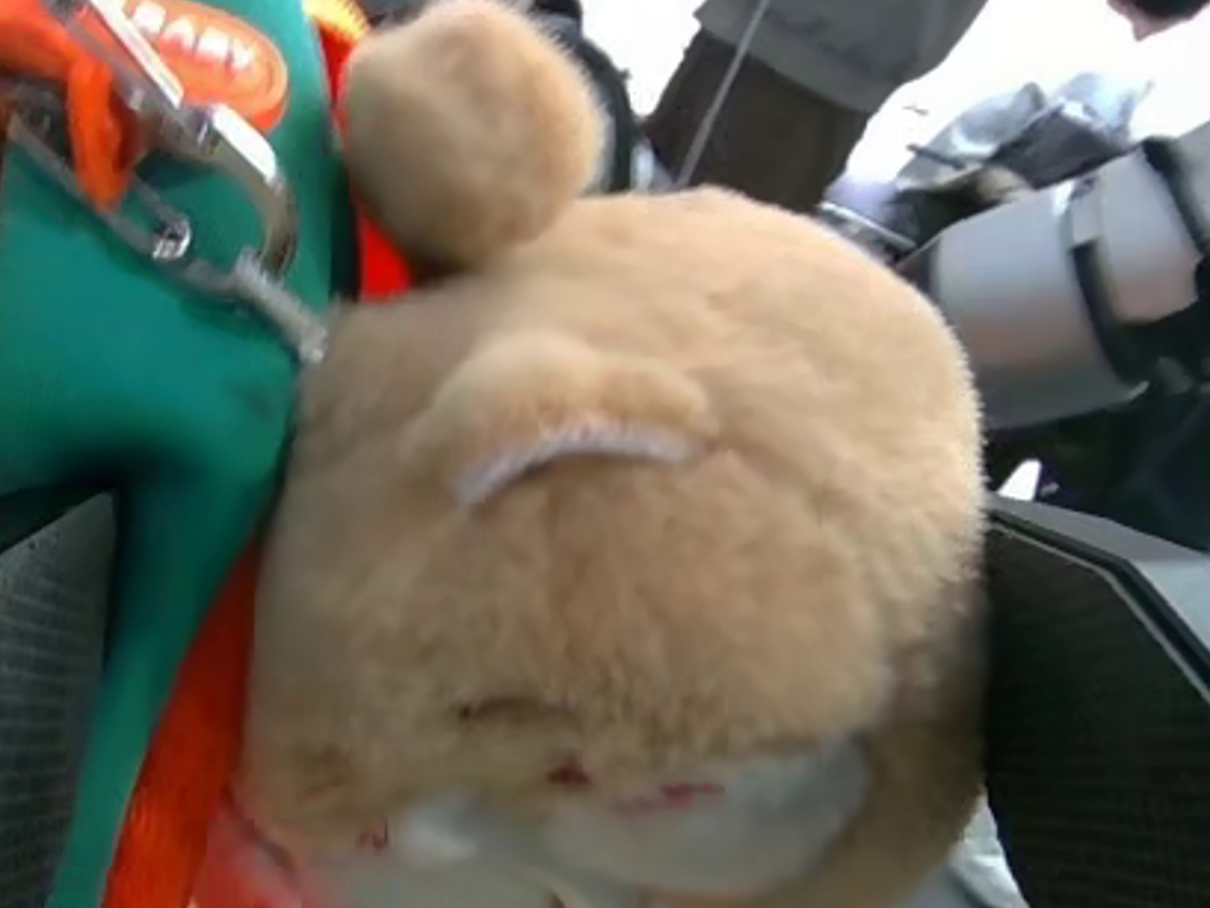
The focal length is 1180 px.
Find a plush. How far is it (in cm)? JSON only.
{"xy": [634, 593], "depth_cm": 8.5}
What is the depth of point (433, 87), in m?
0.098
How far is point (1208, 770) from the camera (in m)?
0.066
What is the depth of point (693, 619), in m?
0.084
